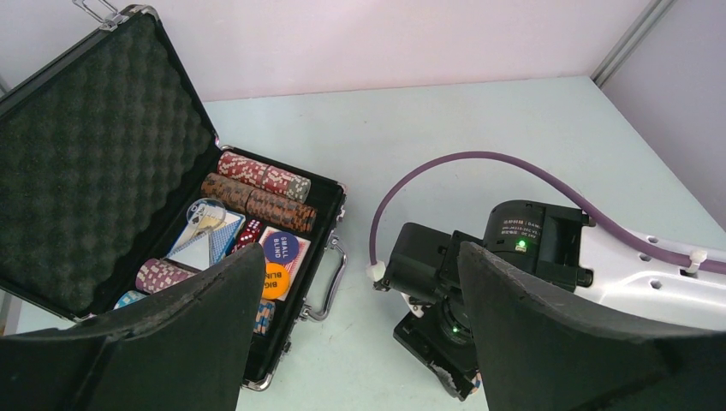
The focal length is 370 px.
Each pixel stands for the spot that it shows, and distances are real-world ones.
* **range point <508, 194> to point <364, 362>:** 384 millimetres.
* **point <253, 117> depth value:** 651 millimetres.
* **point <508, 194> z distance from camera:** 648 millimetres.
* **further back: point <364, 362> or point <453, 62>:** Point <453, 62>.
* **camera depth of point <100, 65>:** 362 millimetres.
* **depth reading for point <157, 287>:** 427 millimetres.
